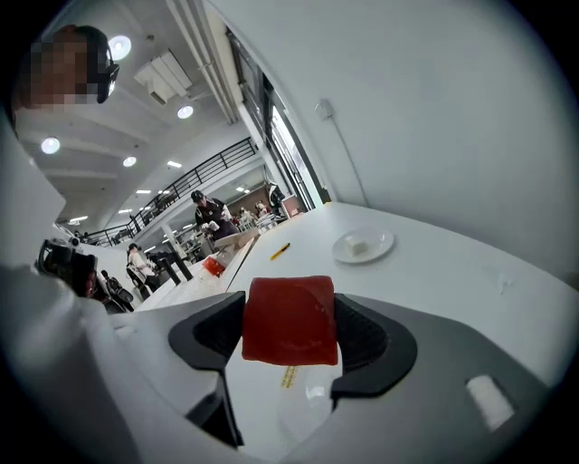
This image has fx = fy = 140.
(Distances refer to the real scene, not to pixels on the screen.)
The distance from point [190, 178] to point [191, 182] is 215mm.
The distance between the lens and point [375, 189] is 575mm.
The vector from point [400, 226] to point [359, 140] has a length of 436mm.
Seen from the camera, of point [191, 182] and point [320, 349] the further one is point [191, 182].
